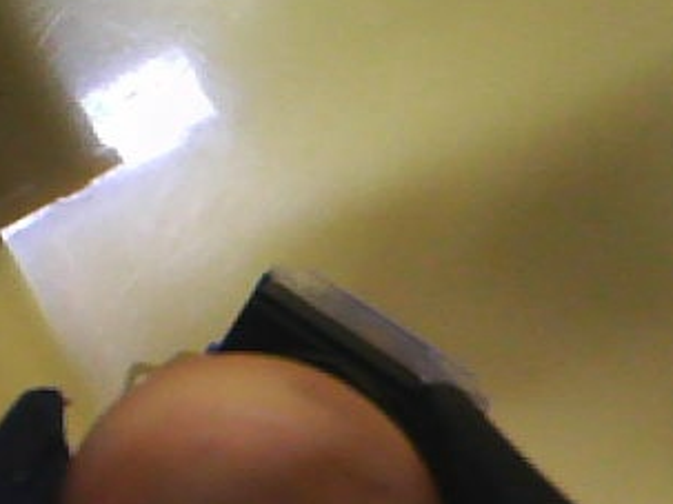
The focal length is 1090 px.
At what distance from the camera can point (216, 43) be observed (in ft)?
0.677

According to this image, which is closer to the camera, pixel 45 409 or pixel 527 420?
pixel 45 409

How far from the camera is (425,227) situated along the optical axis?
0.694ft

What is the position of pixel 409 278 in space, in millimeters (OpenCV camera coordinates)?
(14, 5, 213)

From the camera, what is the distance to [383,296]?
0.213m

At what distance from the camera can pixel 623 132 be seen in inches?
8.24

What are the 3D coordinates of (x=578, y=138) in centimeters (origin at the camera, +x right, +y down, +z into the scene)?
(4.5, -2.1, 20.9)

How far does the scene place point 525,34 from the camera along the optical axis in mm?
207

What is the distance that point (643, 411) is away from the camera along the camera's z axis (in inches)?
8.53

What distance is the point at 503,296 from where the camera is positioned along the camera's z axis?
0.213 metres

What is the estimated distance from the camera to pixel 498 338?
0.703 ft

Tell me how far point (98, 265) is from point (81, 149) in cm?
2.3

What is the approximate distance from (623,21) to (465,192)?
4.3cm

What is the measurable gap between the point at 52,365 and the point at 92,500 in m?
0.120

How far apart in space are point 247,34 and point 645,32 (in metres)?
0.074

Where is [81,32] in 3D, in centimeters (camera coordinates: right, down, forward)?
(-4.9, -4.2, 20.5)

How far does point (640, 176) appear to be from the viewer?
0.691ft

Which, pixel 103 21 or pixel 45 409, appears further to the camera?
pixel 103 21

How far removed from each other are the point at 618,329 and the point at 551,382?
16 millimetres

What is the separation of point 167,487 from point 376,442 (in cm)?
1.9
